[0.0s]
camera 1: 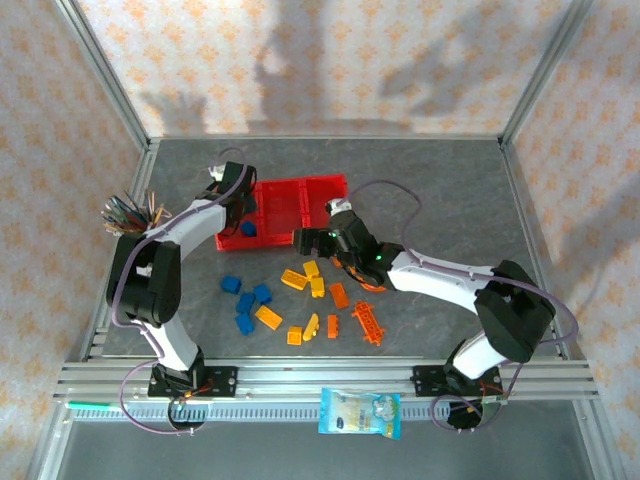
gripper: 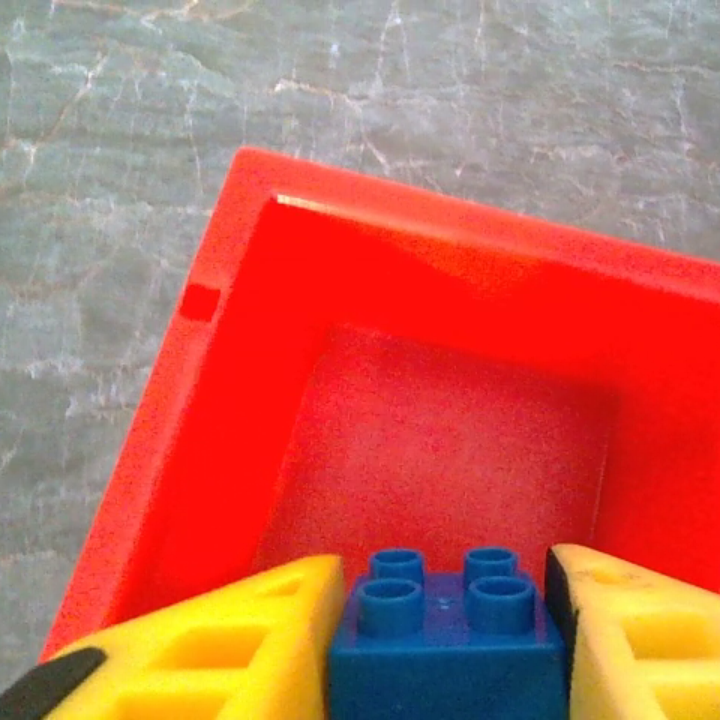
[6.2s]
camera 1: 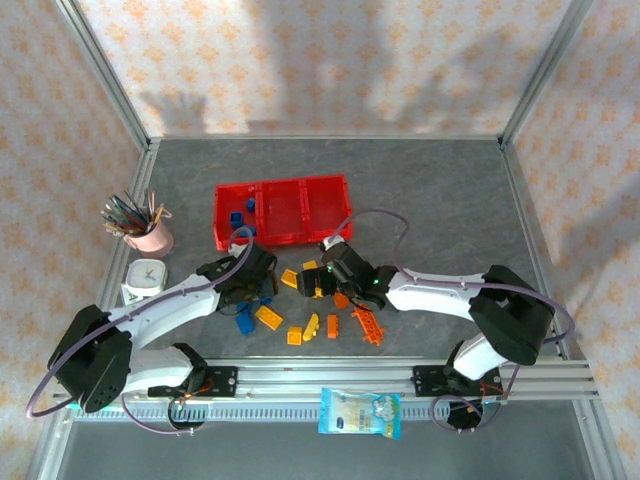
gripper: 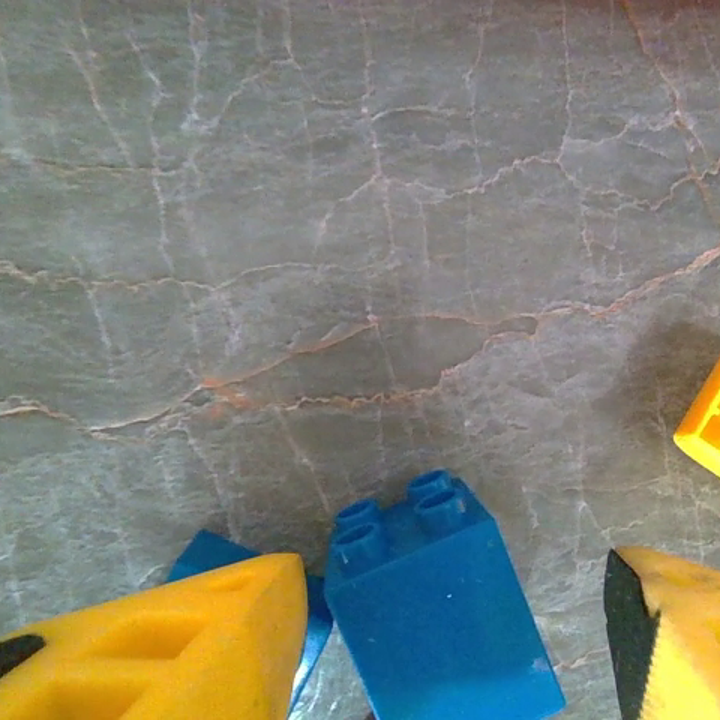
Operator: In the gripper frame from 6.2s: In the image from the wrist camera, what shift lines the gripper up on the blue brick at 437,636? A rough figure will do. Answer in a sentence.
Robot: The horizontal and vertical correction to target the blue brick at 437,636 is 2 mm left and 14 mm down.
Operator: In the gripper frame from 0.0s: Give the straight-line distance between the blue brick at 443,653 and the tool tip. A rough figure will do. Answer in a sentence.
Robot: The blue brick at 443,653 sits 17 mm from the gripper's fingertips.
